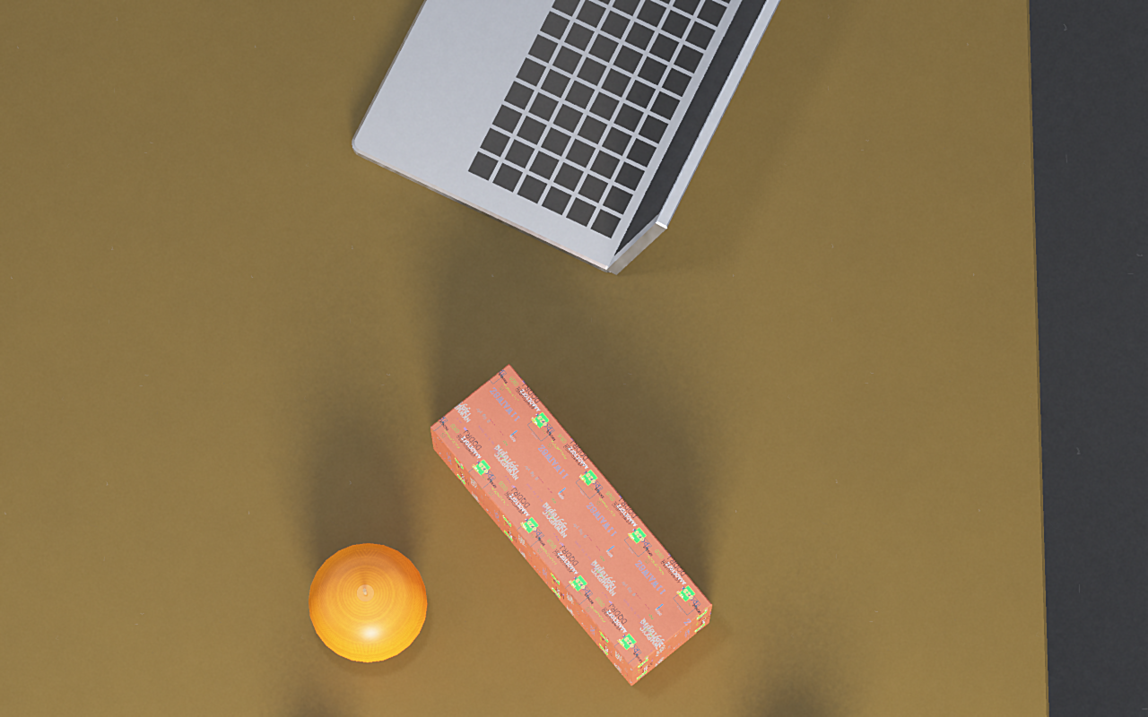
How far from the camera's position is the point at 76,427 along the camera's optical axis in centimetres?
303.3

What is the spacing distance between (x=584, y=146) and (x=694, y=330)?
0.15 metres

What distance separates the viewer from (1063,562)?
3.92 m

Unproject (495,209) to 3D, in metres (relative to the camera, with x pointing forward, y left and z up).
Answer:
(3.056, 0.055, 0.104)

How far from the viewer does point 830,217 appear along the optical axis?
3067 mm

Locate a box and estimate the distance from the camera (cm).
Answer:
(570, 524), 294.2 cm

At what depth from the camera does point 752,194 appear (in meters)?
3.07

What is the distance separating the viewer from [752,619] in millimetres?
3002

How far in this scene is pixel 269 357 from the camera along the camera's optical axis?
3.04 m

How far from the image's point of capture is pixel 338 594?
293.4 cm

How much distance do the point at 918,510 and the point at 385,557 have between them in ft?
1.22

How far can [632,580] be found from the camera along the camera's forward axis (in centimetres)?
293.4

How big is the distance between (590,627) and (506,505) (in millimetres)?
102

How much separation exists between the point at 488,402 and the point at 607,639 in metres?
0.18

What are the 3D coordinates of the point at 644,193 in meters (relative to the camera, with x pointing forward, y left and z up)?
(3.058, -0.049, 0.115)
